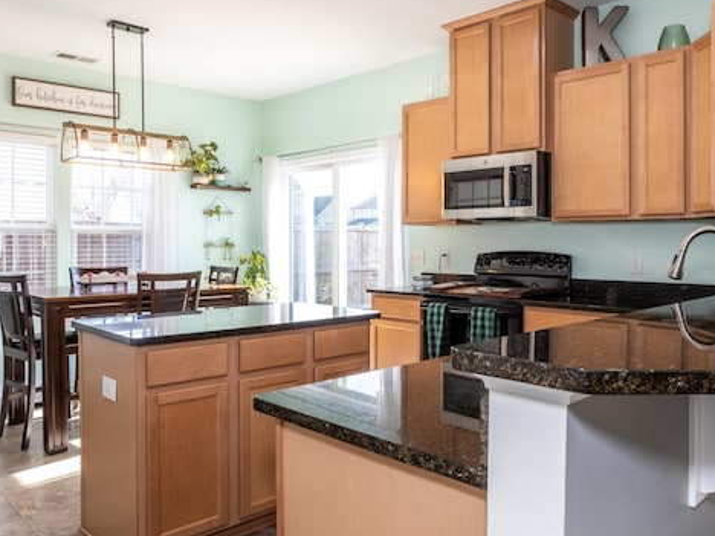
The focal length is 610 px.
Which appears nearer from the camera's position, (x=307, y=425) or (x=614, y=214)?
(x=307, y=425)

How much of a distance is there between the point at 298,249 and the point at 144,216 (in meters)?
1.51

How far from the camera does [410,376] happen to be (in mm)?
1515

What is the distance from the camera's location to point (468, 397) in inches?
50.8

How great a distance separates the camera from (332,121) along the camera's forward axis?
217 inches

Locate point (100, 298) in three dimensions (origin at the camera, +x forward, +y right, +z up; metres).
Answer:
(3.55, -1.53, -0.18)

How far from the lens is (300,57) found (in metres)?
4.79

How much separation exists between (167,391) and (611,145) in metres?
2.68

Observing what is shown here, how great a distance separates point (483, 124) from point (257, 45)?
1833 millimetres

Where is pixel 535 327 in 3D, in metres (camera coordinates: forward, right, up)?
(3.43, 1.00, -0.33)

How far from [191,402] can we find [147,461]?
265 millimetres

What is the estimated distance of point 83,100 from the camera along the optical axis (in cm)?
505

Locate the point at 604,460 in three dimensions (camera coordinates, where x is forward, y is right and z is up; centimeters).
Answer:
(89, 36, -28)

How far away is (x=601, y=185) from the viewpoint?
347 centimetres

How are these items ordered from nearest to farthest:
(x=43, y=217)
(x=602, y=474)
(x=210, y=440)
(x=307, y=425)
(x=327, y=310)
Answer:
(x=602, y=474) < (x=307, y=425) < (x=210, y=440) < (x=327, y=310) < (x=43, y=217)

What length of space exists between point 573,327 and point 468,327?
8.67ft

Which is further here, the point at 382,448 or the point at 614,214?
the point at 614,214

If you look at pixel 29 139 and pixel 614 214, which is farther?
pixel 29 139

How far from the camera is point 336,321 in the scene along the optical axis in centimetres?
279

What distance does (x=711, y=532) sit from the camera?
129cm

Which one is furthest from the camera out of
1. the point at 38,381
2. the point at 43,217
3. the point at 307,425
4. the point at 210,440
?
the point at 43,217

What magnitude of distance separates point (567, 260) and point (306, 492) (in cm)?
308

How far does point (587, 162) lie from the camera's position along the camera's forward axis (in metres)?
3.52
